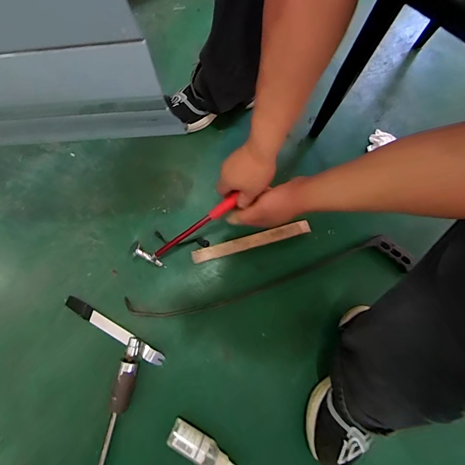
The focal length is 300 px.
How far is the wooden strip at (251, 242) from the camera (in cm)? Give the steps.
Edge pixels: (191, 258), (309, 225)
True size ≈ 28.9 cm
Size in the image = √((309 − 191)² + (258 − 225)²) = 123 px
Distance = focal length × true size / size in the image = 300 × 28.9 / 123 = 70.5 cm
